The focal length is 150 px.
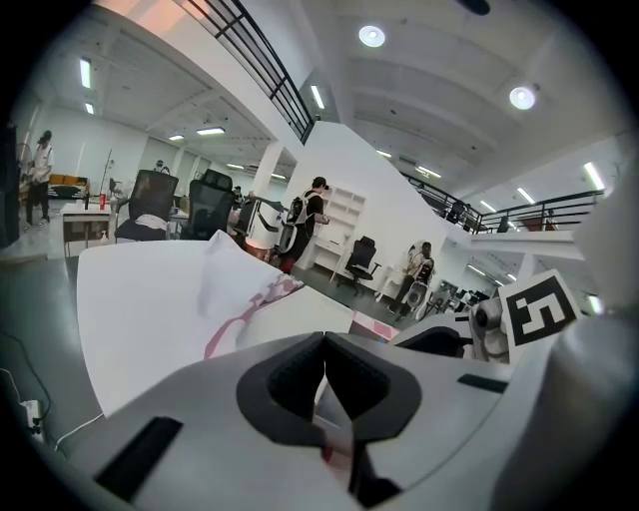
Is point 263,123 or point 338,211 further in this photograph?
point 338,211

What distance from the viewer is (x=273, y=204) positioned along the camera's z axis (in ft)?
8.02

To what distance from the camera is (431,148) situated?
15.115 ft

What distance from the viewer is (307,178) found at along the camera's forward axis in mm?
3410

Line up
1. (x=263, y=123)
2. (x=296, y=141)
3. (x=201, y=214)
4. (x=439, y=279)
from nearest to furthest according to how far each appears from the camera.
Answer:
1. (x=201, y=214)
2. (x=263, y=123)
3. (x=296, y=141)
4. (x=439, y=279)

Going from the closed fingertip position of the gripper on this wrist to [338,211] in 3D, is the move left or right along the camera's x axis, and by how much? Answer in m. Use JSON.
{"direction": "right", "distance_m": 0.357}

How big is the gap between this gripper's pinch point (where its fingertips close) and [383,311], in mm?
2944

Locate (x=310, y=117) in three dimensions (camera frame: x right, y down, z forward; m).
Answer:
(-0.335, -3.718, 3.146)

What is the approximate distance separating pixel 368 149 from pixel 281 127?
2033 mm

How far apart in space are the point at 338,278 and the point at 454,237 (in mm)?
3856

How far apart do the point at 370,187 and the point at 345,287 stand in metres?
2.30

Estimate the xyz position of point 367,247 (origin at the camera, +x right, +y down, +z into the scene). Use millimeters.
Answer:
(965, -219, 3142)

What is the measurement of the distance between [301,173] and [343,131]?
1.55 metres

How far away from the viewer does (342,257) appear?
3.35m

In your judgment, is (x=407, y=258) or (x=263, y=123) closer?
(x=263, y=123)

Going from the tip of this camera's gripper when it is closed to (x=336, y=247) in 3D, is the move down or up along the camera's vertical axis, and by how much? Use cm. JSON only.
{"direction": "up", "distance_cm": 25.9}

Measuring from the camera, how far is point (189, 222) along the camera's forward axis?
1176 millimetres

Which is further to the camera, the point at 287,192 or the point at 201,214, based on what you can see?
the point at 287,192

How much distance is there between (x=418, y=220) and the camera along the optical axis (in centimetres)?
302.0

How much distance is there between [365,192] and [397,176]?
0.85m

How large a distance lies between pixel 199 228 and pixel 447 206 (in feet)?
19.81

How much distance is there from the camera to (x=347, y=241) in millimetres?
3323

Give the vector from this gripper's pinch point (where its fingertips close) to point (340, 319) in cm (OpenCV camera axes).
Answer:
(3.1, 8.1, 19.8)

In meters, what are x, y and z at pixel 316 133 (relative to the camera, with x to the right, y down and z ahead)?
(-0.173, -3.218, 3.264)

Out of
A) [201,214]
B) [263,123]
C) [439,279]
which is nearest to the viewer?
[201,214]

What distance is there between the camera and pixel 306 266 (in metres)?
3.22

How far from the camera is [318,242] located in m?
3.04
